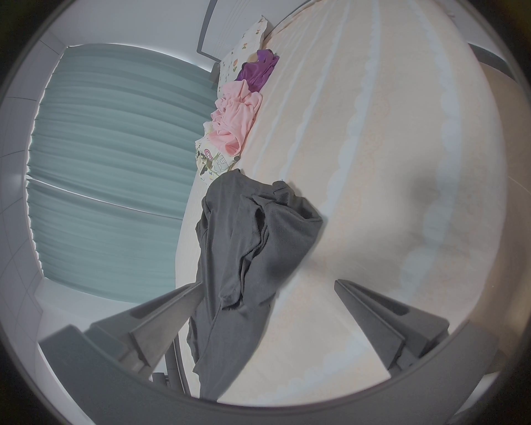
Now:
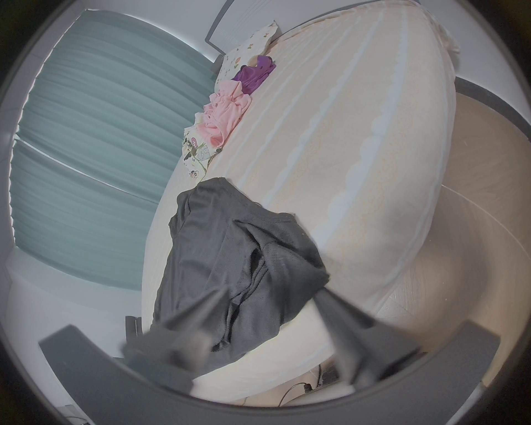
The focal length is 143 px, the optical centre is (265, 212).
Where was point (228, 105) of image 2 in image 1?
[238, 107]
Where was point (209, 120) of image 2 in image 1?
[220, 127]
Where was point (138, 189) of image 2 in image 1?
[160, 208]
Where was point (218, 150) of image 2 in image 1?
[236, 158]
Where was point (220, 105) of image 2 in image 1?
[228, 108]
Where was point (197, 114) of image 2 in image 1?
[205, 124]
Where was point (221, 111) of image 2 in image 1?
[231, 114]
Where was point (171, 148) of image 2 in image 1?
[186, 164]
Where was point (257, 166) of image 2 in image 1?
[293, 171]
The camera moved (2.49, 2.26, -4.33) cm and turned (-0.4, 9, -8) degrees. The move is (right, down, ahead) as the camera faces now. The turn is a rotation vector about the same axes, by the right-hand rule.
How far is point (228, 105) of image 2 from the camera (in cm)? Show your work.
Match in image 1: (238, 107)
Lens distortion: too large to triangulate
Depth by eye ≈ 33.3 cm
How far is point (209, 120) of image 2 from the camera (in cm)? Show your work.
Match in image 1: (220, 127)
Lens distortion: too large to triangulate
Depth by eye ≈ 35.6 cm
